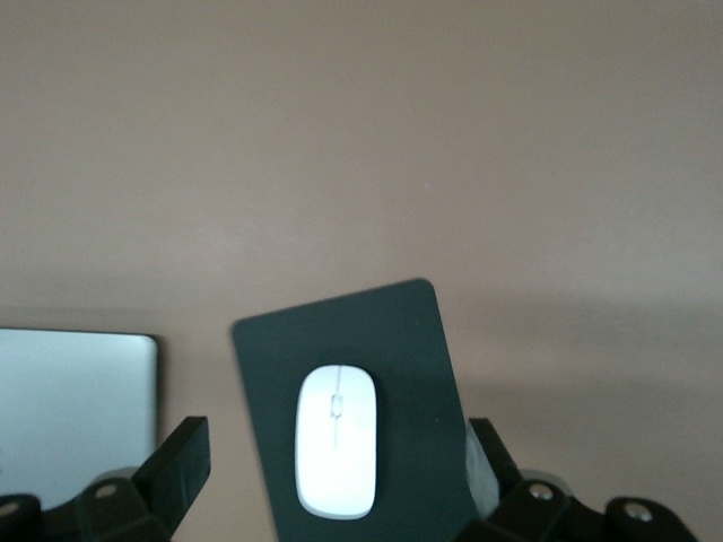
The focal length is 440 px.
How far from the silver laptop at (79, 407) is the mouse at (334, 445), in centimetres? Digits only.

21.1

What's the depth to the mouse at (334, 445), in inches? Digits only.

12.4

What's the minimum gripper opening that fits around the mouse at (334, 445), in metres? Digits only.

0.058

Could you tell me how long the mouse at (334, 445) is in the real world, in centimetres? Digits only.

11.4

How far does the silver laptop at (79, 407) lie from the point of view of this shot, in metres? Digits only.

0.349

